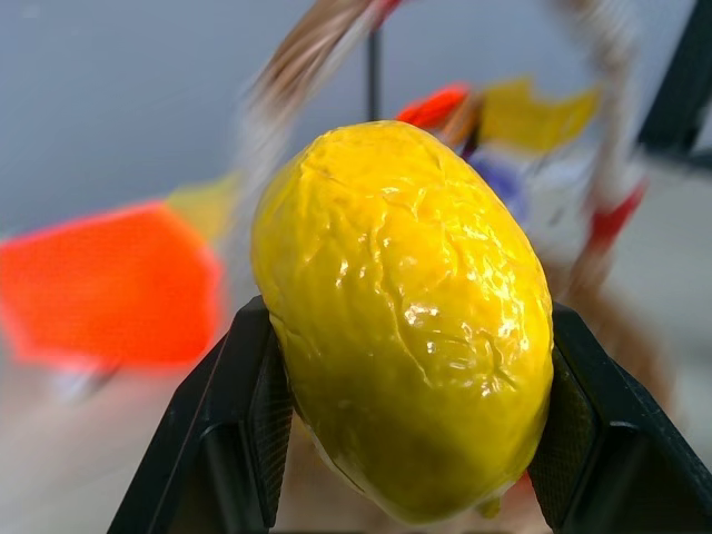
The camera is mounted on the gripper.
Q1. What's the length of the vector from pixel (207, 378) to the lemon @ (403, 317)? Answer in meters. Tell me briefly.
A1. I'd say 0.032 m.

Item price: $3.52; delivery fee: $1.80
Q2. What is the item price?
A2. $3.52

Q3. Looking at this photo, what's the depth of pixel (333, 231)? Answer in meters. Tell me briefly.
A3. The depth is 0.064 m.

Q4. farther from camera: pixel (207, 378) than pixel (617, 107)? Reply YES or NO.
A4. NO

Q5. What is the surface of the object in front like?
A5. shiny and wrinkled

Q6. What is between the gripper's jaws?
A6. a yellow, rounded object

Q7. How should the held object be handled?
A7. Grip it gently but firmly, since its smooth, glossy surface could slip.

